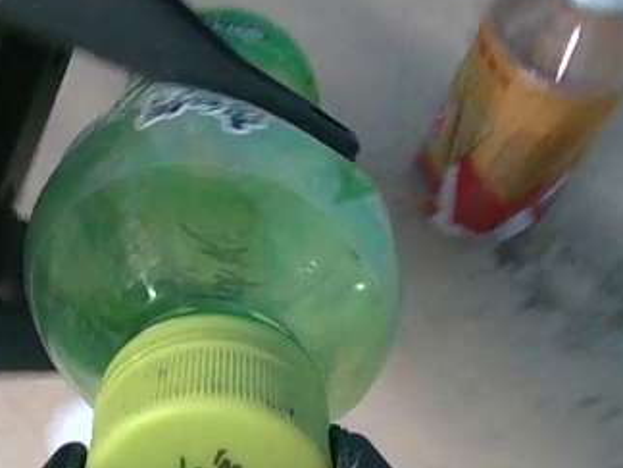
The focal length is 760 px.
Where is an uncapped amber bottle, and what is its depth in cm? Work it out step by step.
Position in the image: (529, 89)
Endpoints: (479, 30), (604, 125)
Span in the image = √((604 - 479)² + (125 - 30)²) = 157 px
Actual span ≈ 6.4 cm
Depth = focal length · actual span / span in the image = 760 · 6.4 / 157 = 31.0 cm
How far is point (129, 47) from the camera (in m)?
0.136
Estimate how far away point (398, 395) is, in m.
0.373
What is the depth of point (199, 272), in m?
0.115
